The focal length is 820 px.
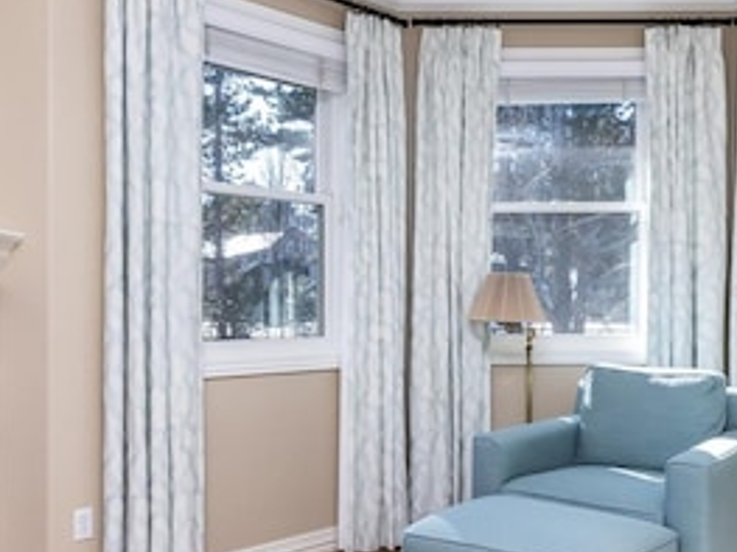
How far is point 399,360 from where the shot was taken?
3.75 metres

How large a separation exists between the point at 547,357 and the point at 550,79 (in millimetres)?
1310

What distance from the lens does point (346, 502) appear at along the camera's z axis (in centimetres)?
360

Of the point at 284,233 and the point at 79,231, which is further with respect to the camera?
the point at 284,233

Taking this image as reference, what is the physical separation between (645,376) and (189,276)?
1820 millimetres

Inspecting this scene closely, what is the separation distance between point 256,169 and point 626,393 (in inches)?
70.8

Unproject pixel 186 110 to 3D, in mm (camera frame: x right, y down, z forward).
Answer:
(-678, -599, 3082)

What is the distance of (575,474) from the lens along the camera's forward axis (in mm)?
2920

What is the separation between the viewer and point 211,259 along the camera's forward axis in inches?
134

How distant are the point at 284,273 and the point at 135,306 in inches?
35.3

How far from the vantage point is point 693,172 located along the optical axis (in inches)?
151

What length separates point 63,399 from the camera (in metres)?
2.80

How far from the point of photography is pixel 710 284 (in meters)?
3.76

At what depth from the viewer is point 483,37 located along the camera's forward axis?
3.91 meters

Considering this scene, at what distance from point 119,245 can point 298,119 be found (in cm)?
120

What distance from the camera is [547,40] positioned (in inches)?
157

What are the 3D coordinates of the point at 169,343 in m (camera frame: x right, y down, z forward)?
(-0.72, 0.25, 2.92)

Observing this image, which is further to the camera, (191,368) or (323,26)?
(323,26)

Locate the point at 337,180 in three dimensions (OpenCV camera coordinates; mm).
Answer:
(-145, -418, 3764)

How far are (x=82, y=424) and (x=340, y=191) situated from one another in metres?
1.56

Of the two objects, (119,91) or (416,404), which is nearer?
(119,91)
